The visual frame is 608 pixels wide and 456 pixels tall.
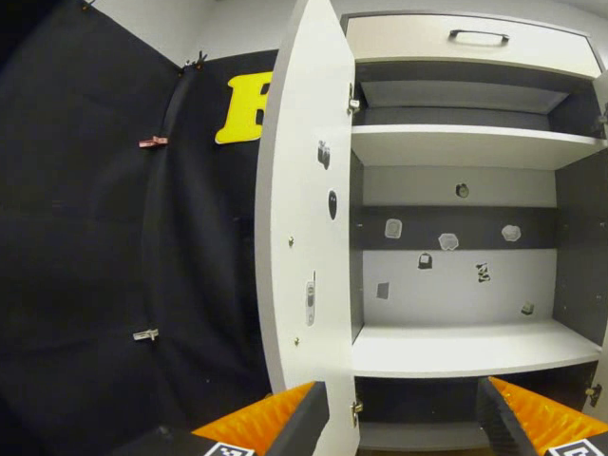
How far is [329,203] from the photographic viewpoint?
0.384 meters

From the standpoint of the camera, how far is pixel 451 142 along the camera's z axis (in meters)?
0.495

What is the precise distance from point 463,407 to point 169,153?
1250 mm

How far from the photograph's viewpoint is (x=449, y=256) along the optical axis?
2.243 feet

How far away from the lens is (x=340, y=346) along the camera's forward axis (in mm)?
422

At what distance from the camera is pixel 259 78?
97.3 centimetres

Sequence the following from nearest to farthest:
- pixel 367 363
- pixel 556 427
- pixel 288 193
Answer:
1. pixel 556 427
2. pixel 288 193
3. pixel 367 363

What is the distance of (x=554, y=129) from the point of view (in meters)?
0.539

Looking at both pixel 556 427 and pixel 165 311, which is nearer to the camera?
pixel 556 427

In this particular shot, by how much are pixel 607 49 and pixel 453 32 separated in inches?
14.05

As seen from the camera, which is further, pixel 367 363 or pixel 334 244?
pixel 367 363

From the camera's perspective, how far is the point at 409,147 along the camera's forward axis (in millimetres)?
559

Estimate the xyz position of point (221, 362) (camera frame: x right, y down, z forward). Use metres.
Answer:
(-0.326, 0.517, 0.961)

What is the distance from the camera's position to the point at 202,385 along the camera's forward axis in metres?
0.963

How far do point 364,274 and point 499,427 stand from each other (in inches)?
26.92

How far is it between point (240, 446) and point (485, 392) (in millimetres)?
115

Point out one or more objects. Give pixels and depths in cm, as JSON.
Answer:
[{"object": "back panel", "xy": [449, 243], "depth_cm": 68.5}, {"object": "shoe cabinet", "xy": [473, 143], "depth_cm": 48.7}, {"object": "drawer", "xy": [473, 40], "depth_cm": 40.4}]

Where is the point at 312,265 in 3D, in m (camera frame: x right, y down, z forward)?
(0.008, 0.045, 0.325)
